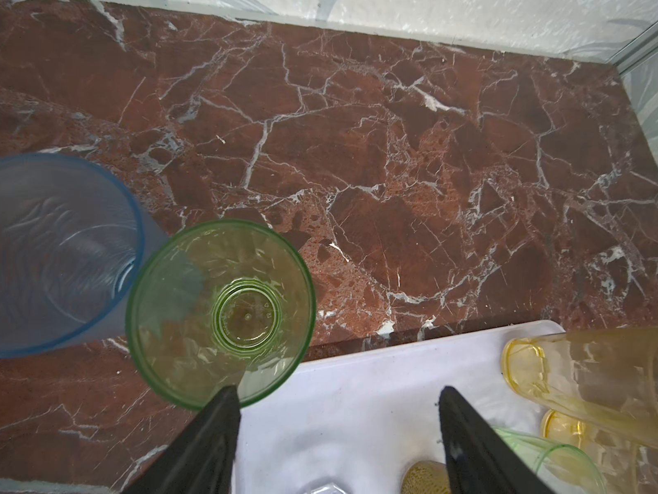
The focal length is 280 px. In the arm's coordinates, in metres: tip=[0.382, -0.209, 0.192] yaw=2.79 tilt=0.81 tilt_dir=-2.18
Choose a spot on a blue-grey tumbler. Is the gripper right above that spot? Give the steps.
Blue-grey tumbler: at (34, 257)
Going straight down, the gripper lands at: (291, 363)
Offset right in the image ≈ -0.158 m
Offset up in the image ≈ 0.062 m
Image right, in the arm's axes = (cos(yaw), sin(yaw)) = (cos(2.79), sin(2.79)) = (-0.939, 0.344)
Image up, in the arm's axes = (-sin(yaw), cos(yaw)) = (-0.344, -0.939)
Move = offset right · image right + offset up · image up = -0.158 · (-0.939, 0.344) + 0.062 · (-0.344, -0.939) = (0.127, -0.113) m
Goal = tip + move = (0.382, -0.209) + (0.127, -0.113) = (0.509, -0.322) m
Distance to move = √(0.127² + (-0.113)²) = 0.170 m
Lined up (within 0.02 m)? 0.170 ≥ 0.02, so no
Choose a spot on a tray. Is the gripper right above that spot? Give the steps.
Tray: at (354, 411)
Going straight down, the gripper lands at: (291, 363)
Offset right in the image ≈ 0.061 m
Offset up in the image ≈ -0.041 m
Image right, in the arm's axes = (cos(yaw), sin(yaw)) = (cos(2.79), sin(2.79)) = (-0.939, 0.344)
Image up, in the arm's axes = (-sin(yaw), cos(yaw)) = (-0.344, -0.939)
Move = offset right · image right + offset up · image up = 0.061 · (-0.939, 0.344) + (-0.041) · (-0.344, -0.939) = (-0.043, 0.059) m
Goal = tip + move = (0.382, -0.209) + (-0.043, 0.059) = (0.339, -0.150) m
Distance to move = √((-0.043)² + 0.059²) = 0.073 m
Lined up (within 0.02 m)? 0.073 ≥ 0.02, so no
